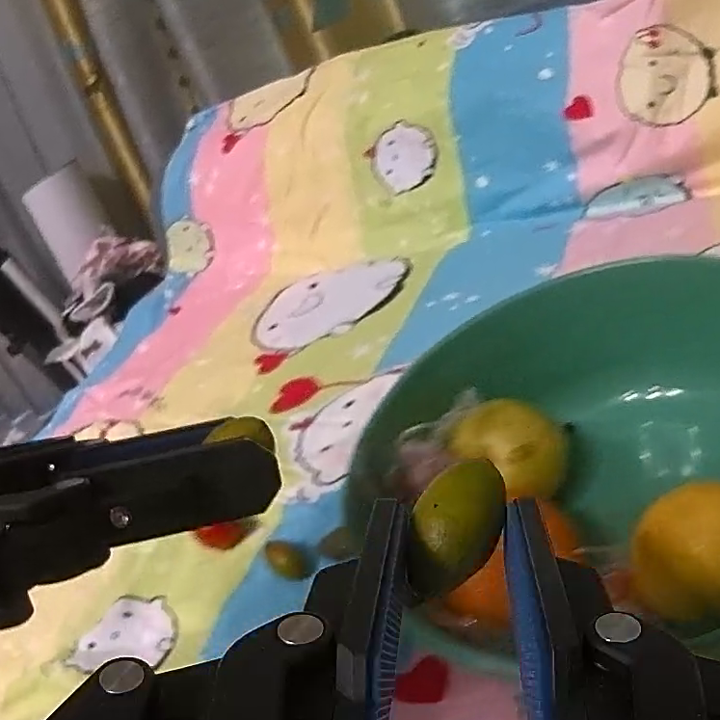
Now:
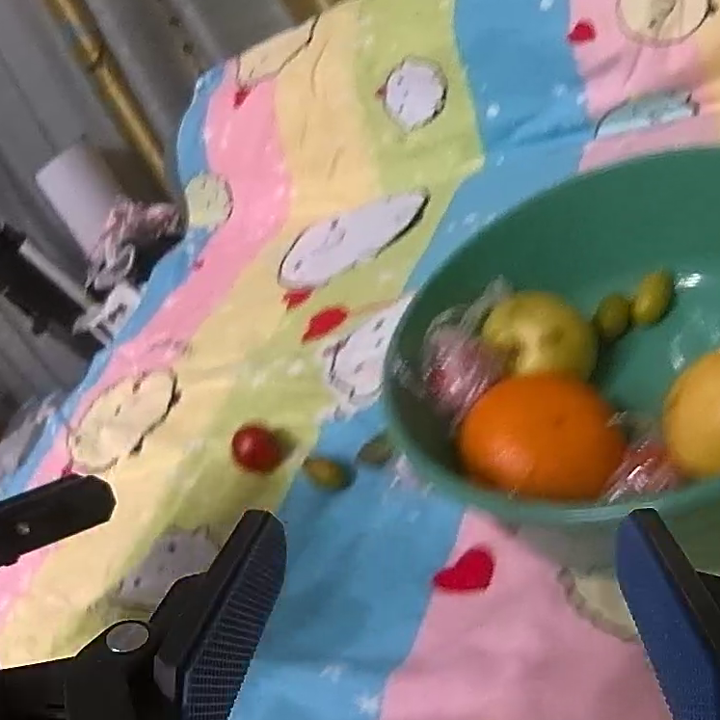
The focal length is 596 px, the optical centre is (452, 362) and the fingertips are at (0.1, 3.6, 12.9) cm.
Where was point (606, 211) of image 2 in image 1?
[588, 316]
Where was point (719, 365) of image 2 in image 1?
[693, 501]
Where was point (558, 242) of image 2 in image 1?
[537, 344]
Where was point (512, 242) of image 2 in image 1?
[489, 340]
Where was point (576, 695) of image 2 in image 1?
out of view
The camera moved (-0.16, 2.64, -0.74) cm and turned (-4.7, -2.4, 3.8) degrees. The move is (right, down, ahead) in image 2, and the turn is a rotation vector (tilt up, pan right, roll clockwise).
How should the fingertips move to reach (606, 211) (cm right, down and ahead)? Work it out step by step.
Same point in image 1: (588, 316)
Lens distortion: too large to triangulate
Estimated depth ~ 29.5 cm
Right of the camera ~ 8.0 cm
Down from the camera ~ -7.8 cm
From the fingertips = (right, down, depth) - fingertips = (8.0, -7.8, 29.5) - (0.1, 3.6, 12.9) = (7.9, -11.4, 16.6) cm
Would the fingertips close on that exact spot? no
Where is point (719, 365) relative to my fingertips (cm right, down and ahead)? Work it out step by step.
Same point in image 1: (693, 501)
Lens distortion: too large to triangulate
Estimated depth ~ 19.2 cm
Right of the camera ~ 9.3 cm
Down from the camera ~ 0.1 cm
From the fingertips = (right, down, depth) - fingertips = (9.3, 0.1, 19.2) - (0.1, 3.6, 12.9) = (9.2, -3.5, 6.3) cm
Would the fingertips close on that exact spot? no
